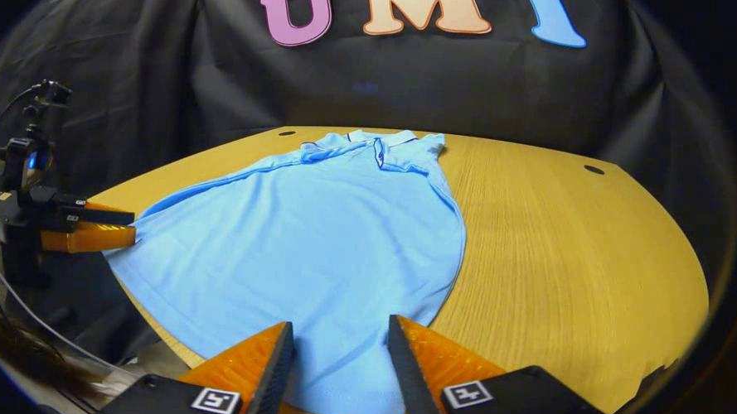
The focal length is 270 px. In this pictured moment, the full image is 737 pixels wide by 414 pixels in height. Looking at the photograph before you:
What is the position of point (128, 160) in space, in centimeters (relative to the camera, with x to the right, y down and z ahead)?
(-80.2, -19.0, 60.6)

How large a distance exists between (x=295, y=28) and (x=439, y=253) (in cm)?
85.9

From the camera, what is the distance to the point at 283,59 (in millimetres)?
716

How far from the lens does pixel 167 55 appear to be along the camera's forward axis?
2.021ft

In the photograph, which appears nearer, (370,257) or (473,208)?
(370,257)

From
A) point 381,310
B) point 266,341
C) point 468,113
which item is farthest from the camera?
point 468,113

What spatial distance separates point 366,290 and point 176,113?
104.6 centimetres

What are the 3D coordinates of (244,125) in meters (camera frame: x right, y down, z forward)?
(-0.454, -0.352, 0.874)

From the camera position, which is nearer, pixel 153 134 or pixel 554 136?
pixel 554 136

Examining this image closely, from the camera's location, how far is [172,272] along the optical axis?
181mm

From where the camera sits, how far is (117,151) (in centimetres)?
55.3

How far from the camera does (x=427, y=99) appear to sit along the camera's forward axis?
2.207 ft

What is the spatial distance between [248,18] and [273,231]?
3.111 ft

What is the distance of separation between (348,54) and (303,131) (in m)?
0.306

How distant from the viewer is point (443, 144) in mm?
488

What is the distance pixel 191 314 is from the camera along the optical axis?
144 millimetres

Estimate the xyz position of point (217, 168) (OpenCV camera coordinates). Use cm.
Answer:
(-29.2, -8.8, 45.5)

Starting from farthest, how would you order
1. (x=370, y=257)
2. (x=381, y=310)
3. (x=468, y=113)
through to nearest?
(x=468, y=113) > (x=370, y=257) > (x=381, y=310)

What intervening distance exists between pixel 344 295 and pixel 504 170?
0.373m

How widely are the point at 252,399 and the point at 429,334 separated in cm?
8.8

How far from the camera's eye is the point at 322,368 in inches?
4.65

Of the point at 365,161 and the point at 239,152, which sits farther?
the point at 239,152

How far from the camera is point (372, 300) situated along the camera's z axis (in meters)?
0.167
